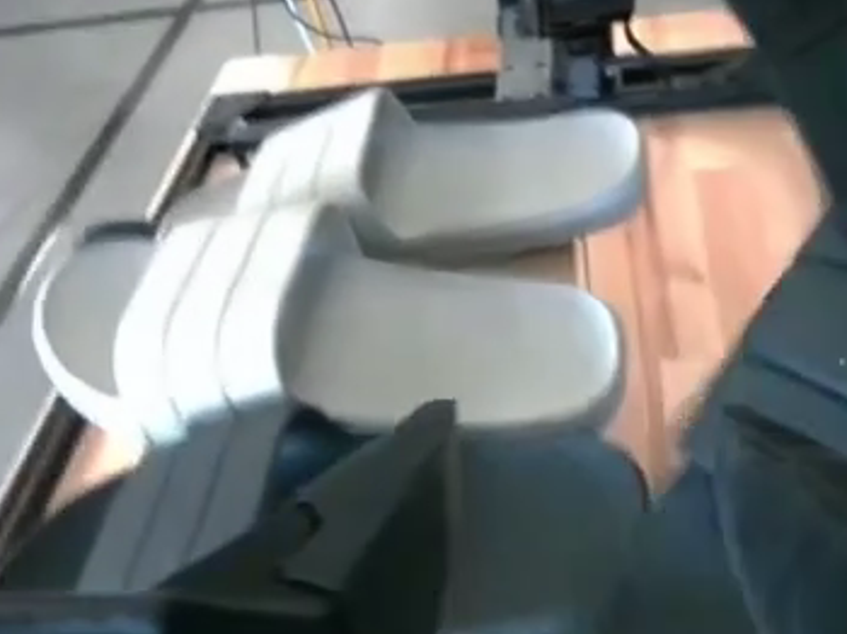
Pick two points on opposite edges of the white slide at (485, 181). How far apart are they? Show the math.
True size ≈ 20.4 cm
Edges: (250, 162), (641, 195)
Size in the image = √((641 - 250)² + (195 - 162)²) = 392 px
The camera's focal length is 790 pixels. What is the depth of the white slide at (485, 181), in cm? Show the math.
Distance from the camera = focal length × true size / size in the image = 790 × 20.4 / 392 = 41.1 cm
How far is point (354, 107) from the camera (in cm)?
40.7
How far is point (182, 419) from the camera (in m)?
0.303
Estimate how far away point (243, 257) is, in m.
0.329
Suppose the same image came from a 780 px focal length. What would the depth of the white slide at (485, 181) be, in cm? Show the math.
Distance from the camera = focal length × true size / size in the image = 780 × 20.4 / 392 = 40.6 cm
